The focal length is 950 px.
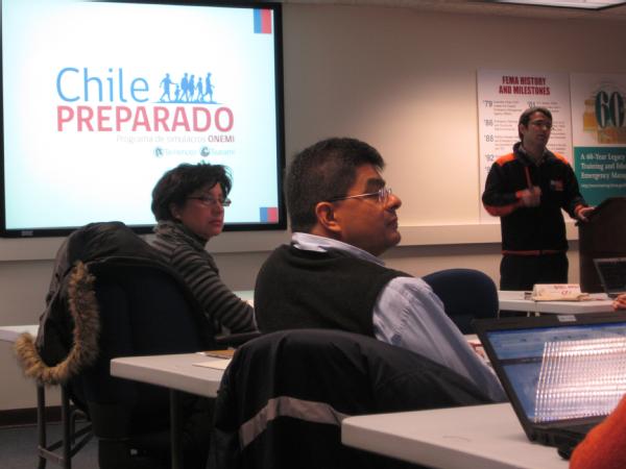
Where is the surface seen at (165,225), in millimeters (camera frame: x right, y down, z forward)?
(-524, -31, 3377)

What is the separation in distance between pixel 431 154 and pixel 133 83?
80.7 inches

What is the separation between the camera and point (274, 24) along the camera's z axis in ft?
19.7

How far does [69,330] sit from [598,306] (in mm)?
1909

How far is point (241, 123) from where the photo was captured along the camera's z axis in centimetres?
594

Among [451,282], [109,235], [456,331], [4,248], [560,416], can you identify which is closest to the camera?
[560,416]

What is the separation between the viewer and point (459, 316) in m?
3.57

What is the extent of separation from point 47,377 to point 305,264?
1.26 meters

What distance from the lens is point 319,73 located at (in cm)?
615

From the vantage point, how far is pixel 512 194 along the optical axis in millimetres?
5188

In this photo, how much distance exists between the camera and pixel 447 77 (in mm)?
6477

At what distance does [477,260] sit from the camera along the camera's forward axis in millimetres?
6551

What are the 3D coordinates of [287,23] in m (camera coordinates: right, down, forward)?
(-0.16, -1.35, 6.06)

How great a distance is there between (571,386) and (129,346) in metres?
1.66

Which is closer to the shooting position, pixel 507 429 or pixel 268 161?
pixel 507 429

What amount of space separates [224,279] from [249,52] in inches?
56.2

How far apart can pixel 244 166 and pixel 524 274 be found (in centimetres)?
185

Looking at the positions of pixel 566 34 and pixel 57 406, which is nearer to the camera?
pixel 57 406

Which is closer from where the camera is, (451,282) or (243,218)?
(451,282)

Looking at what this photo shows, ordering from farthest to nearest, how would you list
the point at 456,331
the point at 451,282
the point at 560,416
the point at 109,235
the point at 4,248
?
the point at 4,248 > the point at 451,282 > the point at 109,235 > the point at 456,331 > the point at 560,416

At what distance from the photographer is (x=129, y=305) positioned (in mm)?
2670

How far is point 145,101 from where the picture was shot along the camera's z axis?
19.0 feet

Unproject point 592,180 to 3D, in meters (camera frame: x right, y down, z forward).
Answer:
(2.02, -0.39, 6.87)
